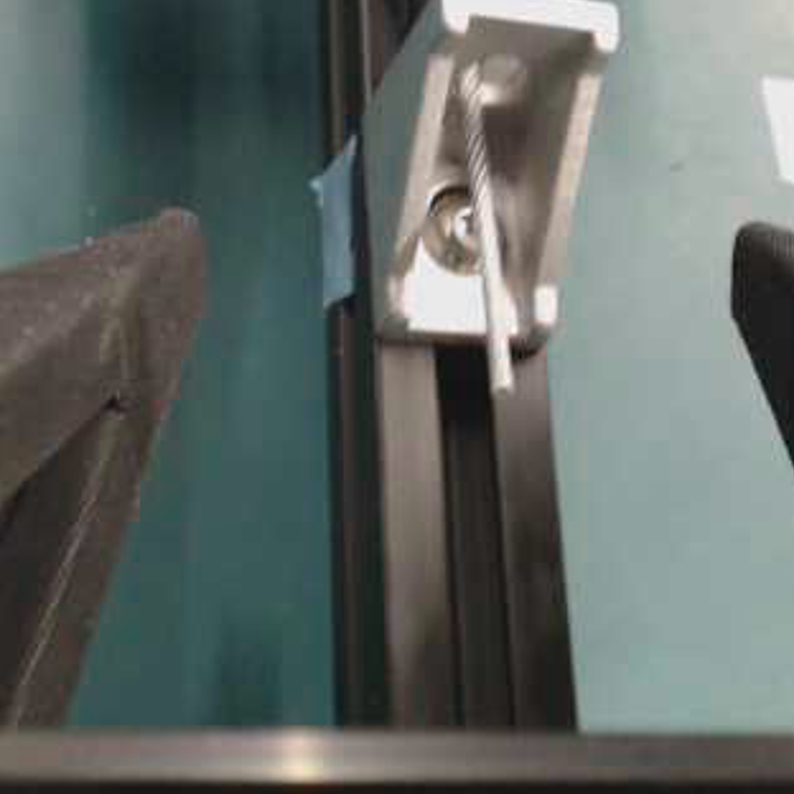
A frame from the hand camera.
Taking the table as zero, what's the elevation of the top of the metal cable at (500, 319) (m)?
0.051 m
